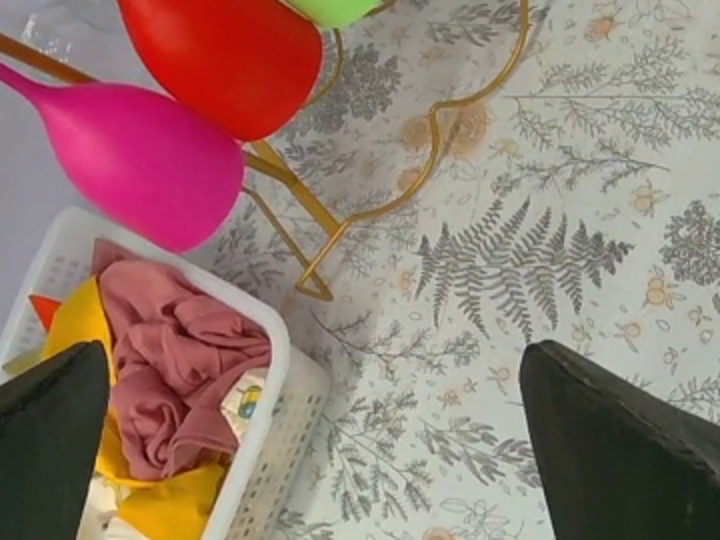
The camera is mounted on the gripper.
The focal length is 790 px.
Q: From the camera, how far is the surface at (695, 475) in cm?
A: 8.6 centimeters
Q: What's the distance from my viewpoint to the surface at (485, 151) in cm?
A: 57.5 centimeters
Q: Depth reading at the surface at (497, 243) in cm?
A: 55.0 centimeters
